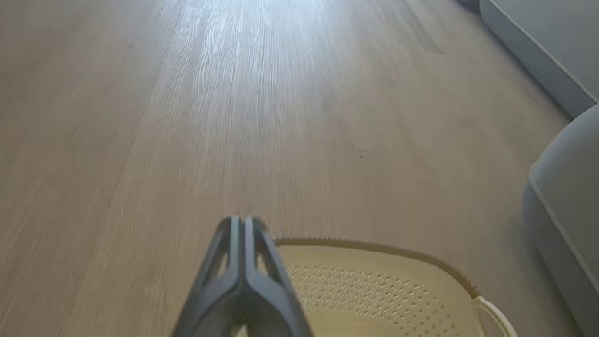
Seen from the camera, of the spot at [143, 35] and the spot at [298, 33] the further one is the spot at [298, 33].
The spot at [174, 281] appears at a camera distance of 53.6 centimetres.
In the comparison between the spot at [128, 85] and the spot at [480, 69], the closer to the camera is the spot at [128, 85].
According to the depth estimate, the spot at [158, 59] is 94.8 centimetres from the camera.
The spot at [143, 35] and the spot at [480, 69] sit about 110.0 centimetres from each other.
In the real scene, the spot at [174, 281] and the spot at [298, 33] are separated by 94.7 centimetres, point to point.
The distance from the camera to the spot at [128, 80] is 85.8 centimetres.
